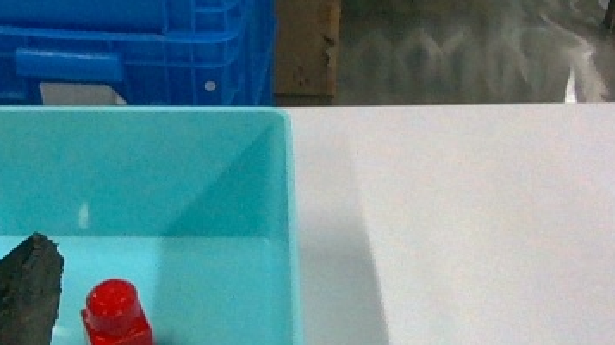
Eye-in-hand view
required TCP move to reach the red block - Left by 93 mm, then down by 216 mm, then forward by 166 mm
